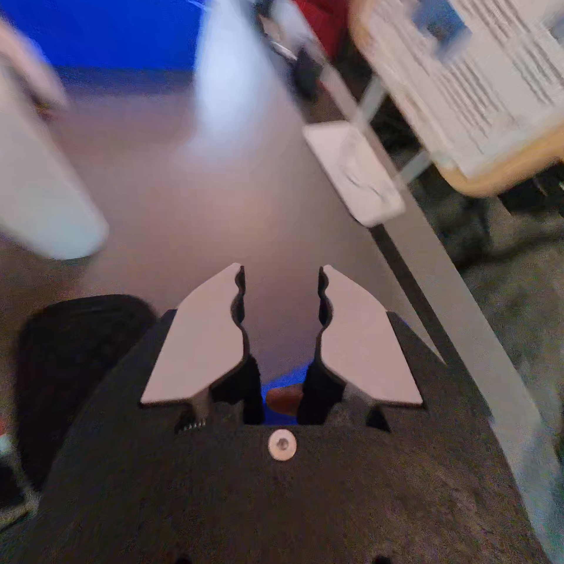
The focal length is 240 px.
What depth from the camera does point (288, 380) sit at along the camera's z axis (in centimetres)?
32.6

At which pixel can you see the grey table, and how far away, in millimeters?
[213, 213], 361 millimeters

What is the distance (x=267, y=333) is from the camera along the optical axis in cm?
34.1

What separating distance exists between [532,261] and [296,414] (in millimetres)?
3052

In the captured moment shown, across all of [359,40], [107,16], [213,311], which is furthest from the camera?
[359,40]

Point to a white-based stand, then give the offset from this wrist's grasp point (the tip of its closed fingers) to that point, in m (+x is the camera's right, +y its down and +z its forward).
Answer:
[351,171], offset (0.147, -0.225, 0.353)

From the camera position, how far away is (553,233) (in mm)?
1367

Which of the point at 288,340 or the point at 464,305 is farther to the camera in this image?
the point at 464,305

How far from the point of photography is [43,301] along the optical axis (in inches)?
10.02

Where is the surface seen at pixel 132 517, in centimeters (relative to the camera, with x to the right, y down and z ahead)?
(-2.6, 4.0, 4.1)

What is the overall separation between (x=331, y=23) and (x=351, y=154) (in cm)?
185.5

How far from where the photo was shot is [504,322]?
69.28 inches

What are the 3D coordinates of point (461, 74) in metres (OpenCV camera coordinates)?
(0.235, -0.272, 0.309)

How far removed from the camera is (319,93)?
0.546 metres

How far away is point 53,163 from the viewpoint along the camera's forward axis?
0.189 m

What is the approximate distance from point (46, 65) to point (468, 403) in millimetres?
559

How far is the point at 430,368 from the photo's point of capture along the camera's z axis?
0.235ft

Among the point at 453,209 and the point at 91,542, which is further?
the point at 453,209

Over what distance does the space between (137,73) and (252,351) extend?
47.1 cm
